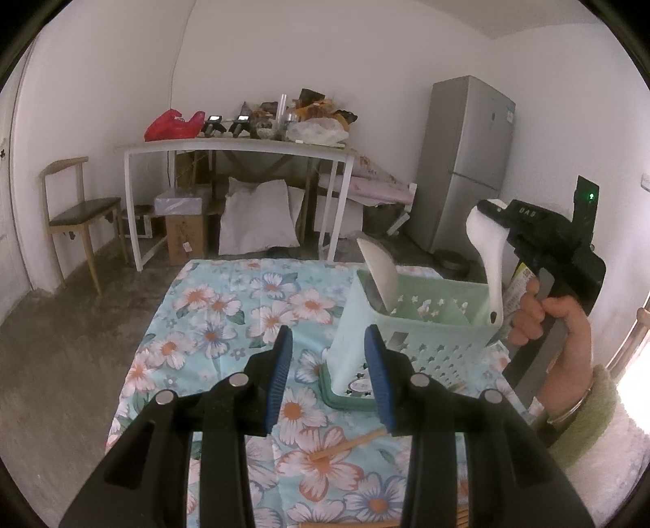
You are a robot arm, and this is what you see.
Out of the surface at (301, 238) and the surface at (302, 313), which is closer in?
Answer: the surface at (302, 313)
Tell me how far into the scene the surface at (460, 114) sits, measured from the camera. No need to be exact.
Answer: 1.5 m
Check which of the surface at (264, 388) and the surface at (185, 164) is farther from the camera.
Answer: the surface at (185, 164)
How far apart are the surface at (301, 238) and the surface at (185, 164) in real space, point to point? No need to be exact.
Answer: 1.0 m
What's the length of the vector from the surface at (476, 85) to the surface at (298, 358)? No need to be exact.
Answer: 2.3 m
What's the depth of the surface at (476, 85) in this frame? No need to be exact.
Answer: 1.3 m
If I'm looking through this camera, how far away is the surface at (298, 358)? No need to be exact.
Answer: 0.3 m
